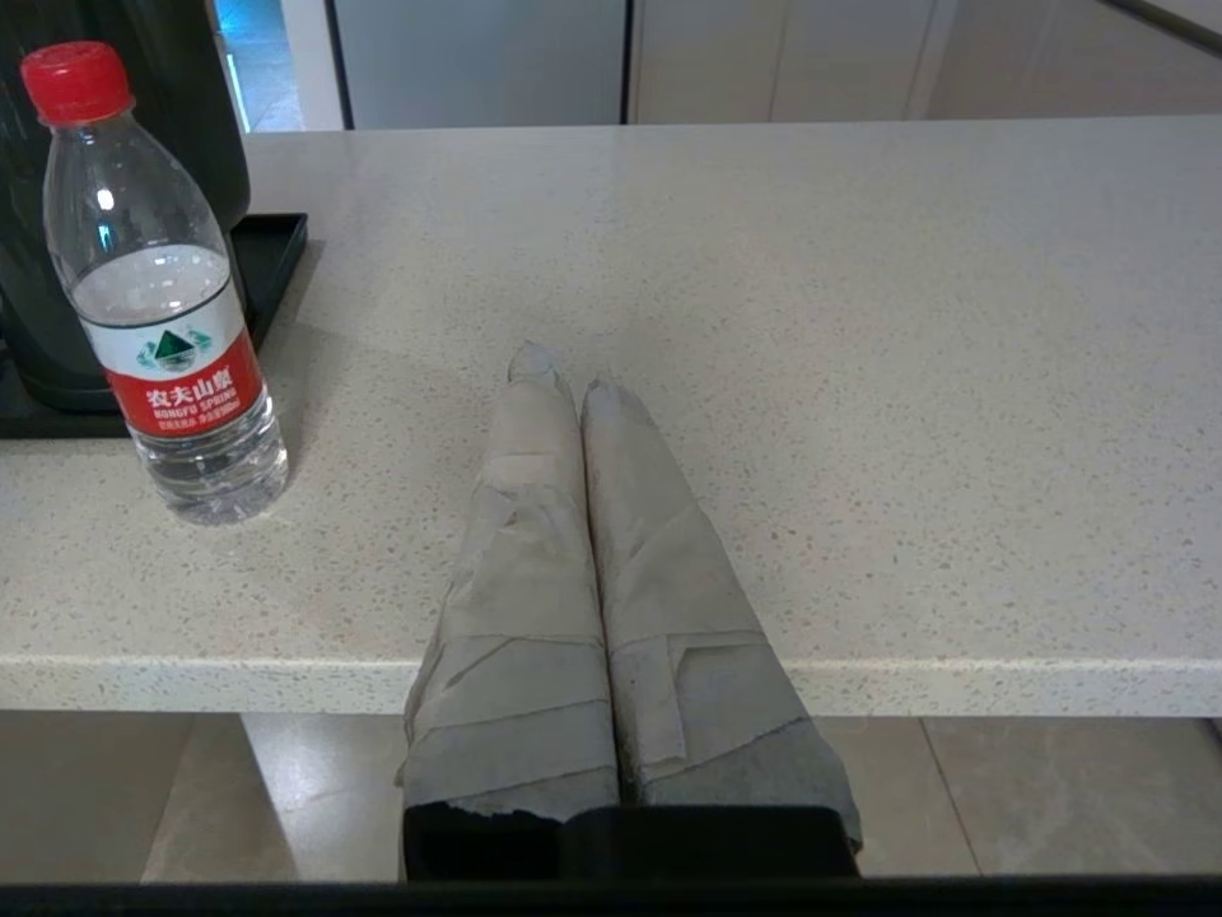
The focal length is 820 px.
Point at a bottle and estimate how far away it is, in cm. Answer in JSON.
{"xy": [131, 231], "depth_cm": 29.2}
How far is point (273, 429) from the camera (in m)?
0.379
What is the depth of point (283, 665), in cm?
33.2
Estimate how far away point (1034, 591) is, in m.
0.342
